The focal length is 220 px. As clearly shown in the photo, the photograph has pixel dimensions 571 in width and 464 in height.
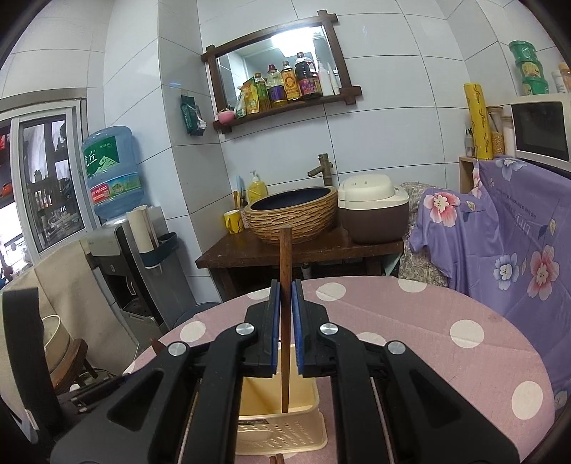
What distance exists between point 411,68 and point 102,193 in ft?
5.06

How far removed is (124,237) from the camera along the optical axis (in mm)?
679

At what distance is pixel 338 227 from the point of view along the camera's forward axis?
33.92 inches

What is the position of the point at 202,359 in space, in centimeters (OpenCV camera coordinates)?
(-2.9, 4.5, 6.4)

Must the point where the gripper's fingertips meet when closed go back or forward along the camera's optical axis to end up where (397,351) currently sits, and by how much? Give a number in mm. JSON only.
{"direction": "back", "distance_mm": 70}

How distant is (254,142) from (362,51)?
2.512 ft

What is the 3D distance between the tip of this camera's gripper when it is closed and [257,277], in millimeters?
958

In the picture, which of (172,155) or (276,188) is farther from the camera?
(276,188)

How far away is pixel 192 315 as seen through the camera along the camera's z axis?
2.974ft

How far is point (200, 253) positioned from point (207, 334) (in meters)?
0.56

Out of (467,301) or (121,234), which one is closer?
(467,301)

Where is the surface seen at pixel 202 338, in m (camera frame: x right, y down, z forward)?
(-0.180, 0.236, 0.413)

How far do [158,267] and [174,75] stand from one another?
889 mm

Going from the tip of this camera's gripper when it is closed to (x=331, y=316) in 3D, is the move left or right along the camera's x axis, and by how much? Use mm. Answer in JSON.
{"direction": "right", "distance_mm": 94}

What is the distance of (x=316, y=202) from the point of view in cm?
73.8

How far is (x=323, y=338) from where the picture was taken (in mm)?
72

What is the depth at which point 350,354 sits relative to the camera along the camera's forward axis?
0.198ft

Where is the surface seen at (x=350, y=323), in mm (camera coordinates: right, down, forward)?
(124, 177, 378)

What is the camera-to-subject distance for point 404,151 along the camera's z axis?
0.93 metres

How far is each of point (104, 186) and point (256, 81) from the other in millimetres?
844

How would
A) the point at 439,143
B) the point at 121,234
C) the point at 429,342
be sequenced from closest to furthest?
the point at 429,342
the point at 121,234
the point at 439,143

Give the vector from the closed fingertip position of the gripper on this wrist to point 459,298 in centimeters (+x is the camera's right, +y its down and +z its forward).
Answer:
(35.7, 10.3, 19.8)

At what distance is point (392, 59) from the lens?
75.0 centimetres

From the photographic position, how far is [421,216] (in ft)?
2.05

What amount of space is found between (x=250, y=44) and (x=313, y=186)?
0.90 meters

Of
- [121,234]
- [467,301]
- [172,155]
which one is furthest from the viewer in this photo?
[172,155]

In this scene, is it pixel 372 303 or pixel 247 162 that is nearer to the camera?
pixel 372 303
